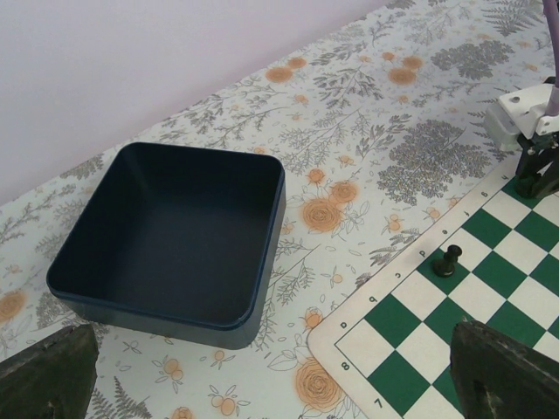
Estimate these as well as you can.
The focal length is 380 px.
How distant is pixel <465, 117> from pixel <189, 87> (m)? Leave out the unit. 0.379
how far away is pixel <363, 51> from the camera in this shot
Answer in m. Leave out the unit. 0.603
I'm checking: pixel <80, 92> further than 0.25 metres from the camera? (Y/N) Y
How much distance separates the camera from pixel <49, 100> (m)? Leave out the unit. 0.419
